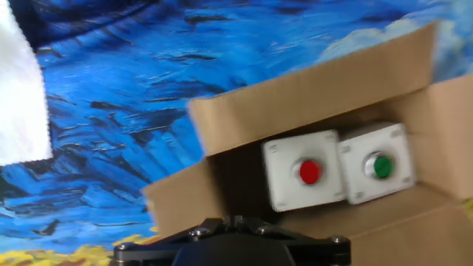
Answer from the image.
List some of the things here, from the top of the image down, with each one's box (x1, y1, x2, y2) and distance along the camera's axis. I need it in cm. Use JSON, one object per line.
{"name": "white cloth", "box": [0, 0, 52, 166], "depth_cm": 43.1}
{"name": "cardboard box", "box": [143, 24, 473, 266], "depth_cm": 29.4}

